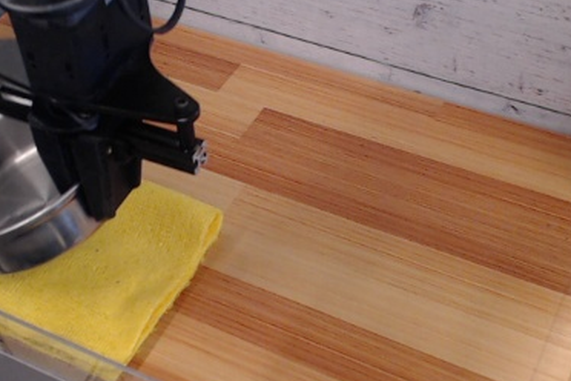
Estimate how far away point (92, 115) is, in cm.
35.9
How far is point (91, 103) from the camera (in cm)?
33.7
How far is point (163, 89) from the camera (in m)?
0.339
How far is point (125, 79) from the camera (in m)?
0.344
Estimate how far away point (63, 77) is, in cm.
33.3
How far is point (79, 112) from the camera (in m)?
0.361
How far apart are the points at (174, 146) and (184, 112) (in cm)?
1.9
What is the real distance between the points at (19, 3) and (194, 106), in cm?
6.9
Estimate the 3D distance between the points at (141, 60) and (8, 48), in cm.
5.5
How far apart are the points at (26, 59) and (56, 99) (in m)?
0.017
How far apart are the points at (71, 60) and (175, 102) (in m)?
0.039
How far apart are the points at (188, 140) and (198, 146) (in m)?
0.006
